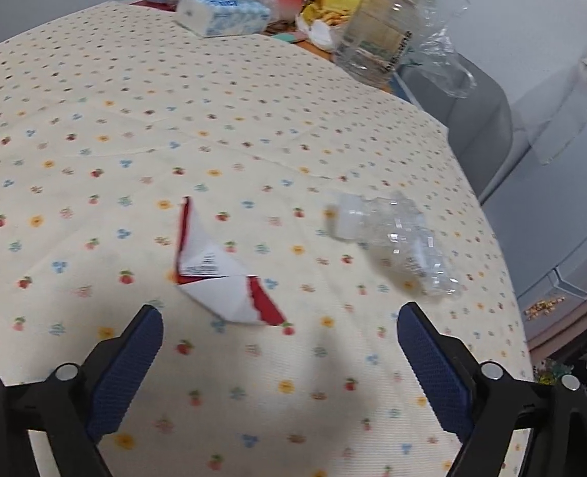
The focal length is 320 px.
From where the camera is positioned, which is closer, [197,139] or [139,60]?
[197,139]

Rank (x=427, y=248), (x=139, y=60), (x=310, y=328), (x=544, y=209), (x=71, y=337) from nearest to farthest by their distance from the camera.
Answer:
(x=71, y=337) < (x=310, y=328) < (x=427, y=248) < (x=139, y=60) < (x=544, y=209)

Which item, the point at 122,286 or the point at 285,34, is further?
the point at 285,34

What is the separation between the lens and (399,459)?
13.6cm

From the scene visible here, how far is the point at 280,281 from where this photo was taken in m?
0.18

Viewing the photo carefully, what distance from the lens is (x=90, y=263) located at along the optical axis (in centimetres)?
13.8

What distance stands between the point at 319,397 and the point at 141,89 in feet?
0.94

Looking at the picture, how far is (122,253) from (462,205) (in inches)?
14.63

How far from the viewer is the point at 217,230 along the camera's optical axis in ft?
0.61

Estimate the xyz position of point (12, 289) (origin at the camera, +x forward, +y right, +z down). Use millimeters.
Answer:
(107, -136, 28)

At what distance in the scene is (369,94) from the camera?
484 mm

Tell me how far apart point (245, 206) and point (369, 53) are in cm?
44.0

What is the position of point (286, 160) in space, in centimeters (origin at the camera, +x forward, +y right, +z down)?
(25.8, -0.6, -6.5)

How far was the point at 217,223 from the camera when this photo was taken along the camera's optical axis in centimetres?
19.0

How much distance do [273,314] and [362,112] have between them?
33.8 centimetres

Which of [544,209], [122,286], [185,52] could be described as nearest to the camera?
[122,286]

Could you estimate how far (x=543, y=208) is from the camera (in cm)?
91.5

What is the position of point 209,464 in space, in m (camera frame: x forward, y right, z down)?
(0.106, -0.034, 0.097)

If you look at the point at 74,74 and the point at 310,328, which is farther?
the point at 74,74

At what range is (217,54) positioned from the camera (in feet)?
1.17

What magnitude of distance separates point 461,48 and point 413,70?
0.27 metres

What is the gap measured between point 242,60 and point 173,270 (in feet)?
1.09

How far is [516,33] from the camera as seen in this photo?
0.71m
